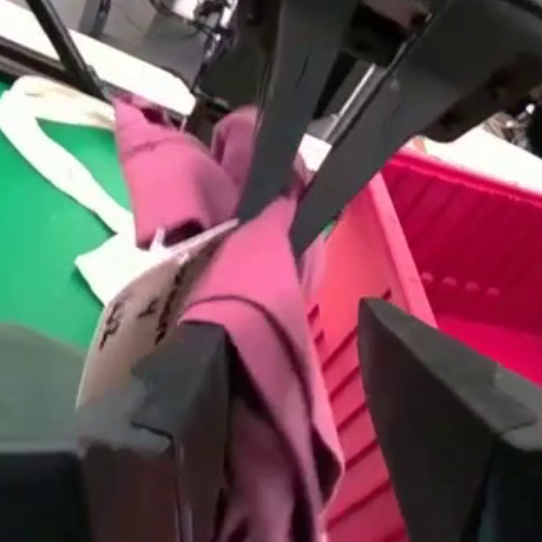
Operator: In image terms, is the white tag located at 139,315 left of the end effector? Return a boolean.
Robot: True
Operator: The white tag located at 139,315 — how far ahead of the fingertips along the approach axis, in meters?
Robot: Approximately 0.014 m.
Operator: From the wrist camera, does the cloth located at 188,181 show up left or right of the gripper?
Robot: My answer: left.
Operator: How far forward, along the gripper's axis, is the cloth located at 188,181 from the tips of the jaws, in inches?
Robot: Around 1.7 in forward.
